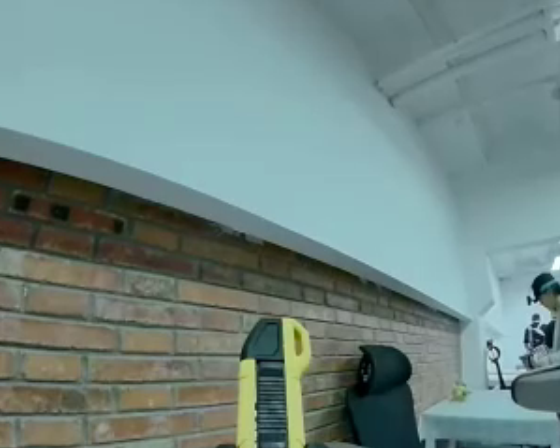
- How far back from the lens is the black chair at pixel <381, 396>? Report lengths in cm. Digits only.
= 83
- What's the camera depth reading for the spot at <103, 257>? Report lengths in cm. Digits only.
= 49
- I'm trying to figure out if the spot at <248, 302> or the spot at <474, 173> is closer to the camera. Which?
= spot at <248, 302>
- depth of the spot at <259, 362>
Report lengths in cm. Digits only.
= 10
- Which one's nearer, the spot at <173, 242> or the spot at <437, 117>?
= spot at <173, 242>
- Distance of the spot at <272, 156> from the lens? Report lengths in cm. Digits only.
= 75
